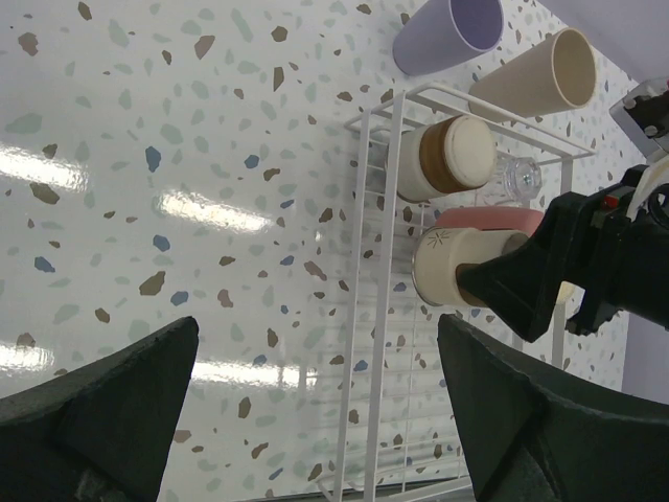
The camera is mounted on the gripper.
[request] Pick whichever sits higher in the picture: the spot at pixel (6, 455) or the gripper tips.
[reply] The gripper tips.
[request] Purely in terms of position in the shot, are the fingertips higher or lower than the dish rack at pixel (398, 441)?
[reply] Higher.
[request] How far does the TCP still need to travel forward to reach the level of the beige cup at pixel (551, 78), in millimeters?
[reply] 344 mm.
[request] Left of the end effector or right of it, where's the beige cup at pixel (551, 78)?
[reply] Right.
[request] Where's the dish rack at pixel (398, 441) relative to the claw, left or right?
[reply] Right.
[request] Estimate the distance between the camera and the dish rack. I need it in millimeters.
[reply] 489 mm.
